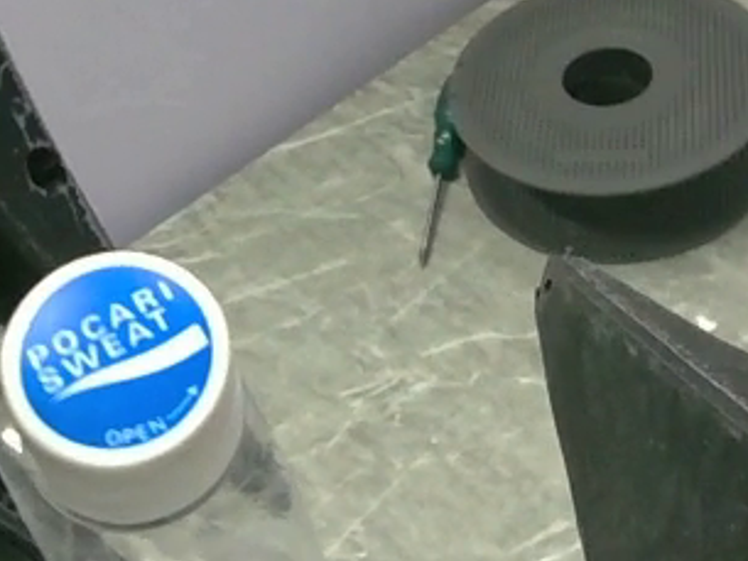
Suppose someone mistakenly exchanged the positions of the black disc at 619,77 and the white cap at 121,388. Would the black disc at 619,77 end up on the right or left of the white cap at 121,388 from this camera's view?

left

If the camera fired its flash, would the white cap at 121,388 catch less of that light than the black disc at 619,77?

no

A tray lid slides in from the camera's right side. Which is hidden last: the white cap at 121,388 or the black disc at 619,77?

the white cap

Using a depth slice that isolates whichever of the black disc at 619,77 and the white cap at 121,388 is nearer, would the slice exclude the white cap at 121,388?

no

